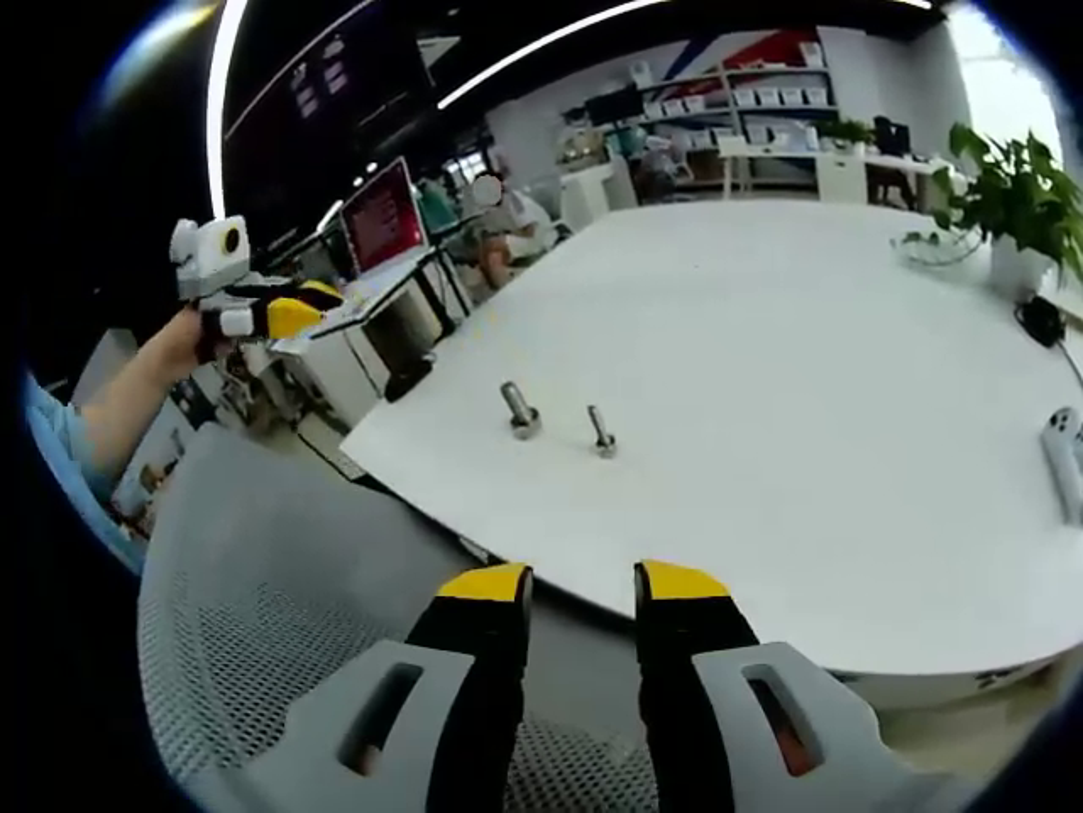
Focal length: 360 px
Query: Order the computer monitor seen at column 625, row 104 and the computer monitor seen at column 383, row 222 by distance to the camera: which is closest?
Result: Pretty sure it's the computer monitor seen at column 383, row 222.
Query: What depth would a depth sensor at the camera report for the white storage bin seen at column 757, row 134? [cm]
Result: The depth is 307.5 cm.
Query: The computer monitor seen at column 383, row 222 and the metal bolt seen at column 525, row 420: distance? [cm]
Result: Around 71.0 cm, point to point.
